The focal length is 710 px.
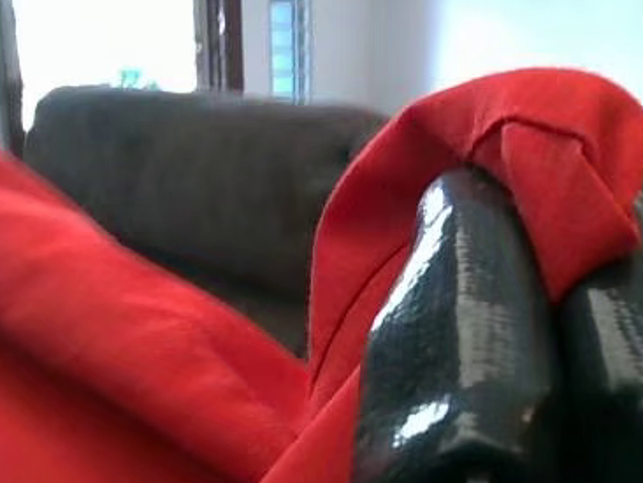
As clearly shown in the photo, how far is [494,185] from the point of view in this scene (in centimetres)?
7.2

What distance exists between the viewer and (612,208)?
0.202 ft

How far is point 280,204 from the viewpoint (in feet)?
2.667

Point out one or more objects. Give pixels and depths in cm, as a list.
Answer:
- red fabric (557, 148): 6.3 cm

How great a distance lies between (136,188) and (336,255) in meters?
0.886

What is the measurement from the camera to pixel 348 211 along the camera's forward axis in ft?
0.373

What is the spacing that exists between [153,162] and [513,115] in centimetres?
91.0

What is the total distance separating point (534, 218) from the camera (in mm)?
64

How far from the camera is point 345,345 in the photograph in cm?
11.2

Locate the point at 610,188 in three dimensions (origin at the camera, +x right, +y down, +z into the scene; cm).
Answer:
(2.8, -0.5, 6.5)

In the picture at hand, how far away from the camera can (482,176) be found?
0.243ft

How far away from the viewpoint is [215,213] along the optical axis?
2.853 ft

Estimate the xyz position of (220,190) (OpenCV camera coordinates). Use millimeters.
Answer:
(-118, -63, 864)
